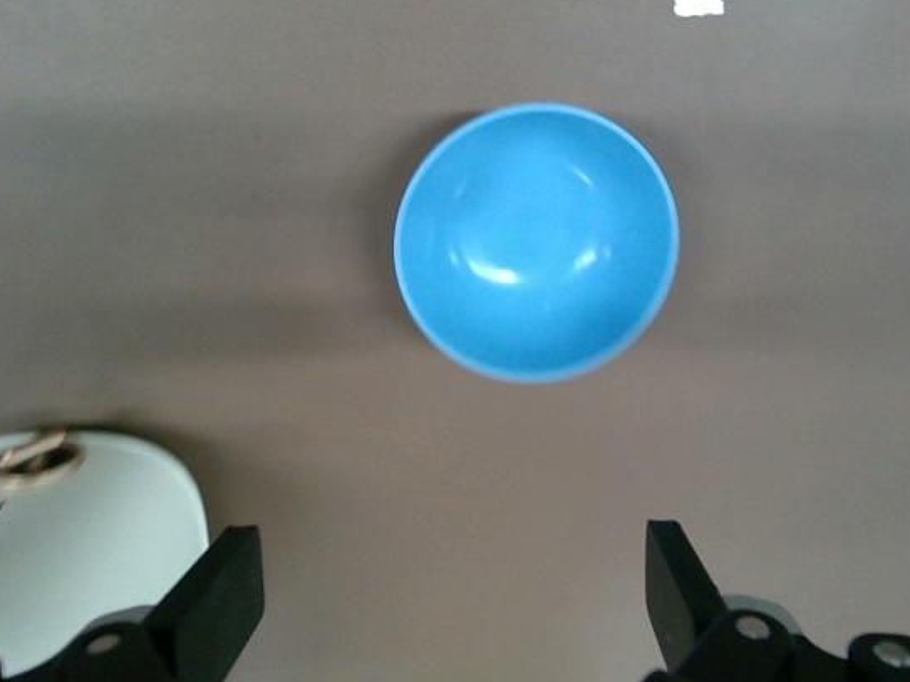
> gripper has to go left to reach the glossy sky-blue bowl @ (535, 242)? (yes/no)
No.
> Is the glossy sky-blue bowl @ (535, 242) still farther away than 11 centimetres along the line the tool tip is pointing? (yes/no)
Yes.
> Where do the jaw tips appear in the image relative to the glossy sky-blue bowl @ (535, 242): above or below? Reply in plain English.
The jaw tips appear below the glossy sky-blue bowl @ (535, 242) in the image.
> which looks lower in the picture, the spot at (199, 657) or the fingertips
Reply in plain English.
The spot at (199, 657) is lower in the picture.
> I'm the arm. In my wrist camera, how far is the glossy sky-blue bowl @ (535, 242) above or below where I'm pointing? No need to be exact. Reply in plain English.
About 7 centimetres up.
